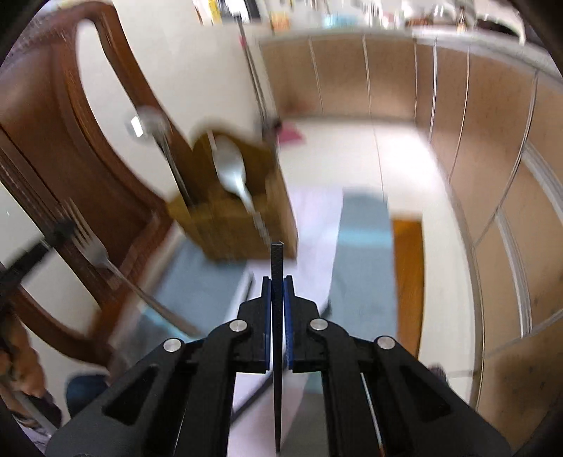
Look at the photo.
Question: Can you see the black chopstick? Yes or no?
Answer: yes

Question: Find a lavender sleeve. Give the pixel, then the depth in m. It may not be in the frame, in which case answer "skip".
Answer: skip

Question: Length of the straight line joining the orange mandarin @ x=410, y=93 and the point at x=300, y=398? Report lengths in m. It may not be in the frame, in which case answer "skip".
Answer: skip

